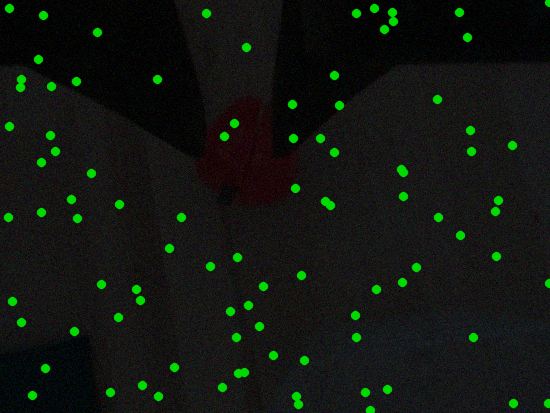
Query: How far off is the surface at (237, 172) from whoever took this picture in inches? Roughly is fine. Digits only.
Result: 7
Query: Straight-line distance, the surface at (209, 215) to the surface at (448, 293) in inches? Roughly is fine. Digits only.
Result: 6
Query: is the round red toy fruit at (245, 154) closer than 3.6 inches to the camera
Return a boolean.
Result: false
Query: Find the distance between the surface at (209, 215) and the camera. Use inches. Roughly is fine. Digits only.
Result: 9
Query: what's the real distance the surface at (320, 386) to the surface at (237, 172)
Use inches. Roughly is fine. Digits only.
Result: 5
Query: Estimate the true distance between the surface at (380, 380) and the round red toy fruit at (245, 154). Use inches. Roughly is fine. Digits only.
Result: 6
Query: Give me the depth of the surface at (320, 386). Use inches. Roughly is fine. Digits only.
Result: 9
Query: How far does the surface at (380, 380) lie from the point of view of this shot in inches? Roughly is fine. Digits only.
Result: 9
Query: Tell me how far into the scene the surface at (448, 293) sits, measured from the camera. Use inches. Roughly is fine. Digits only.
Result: 9
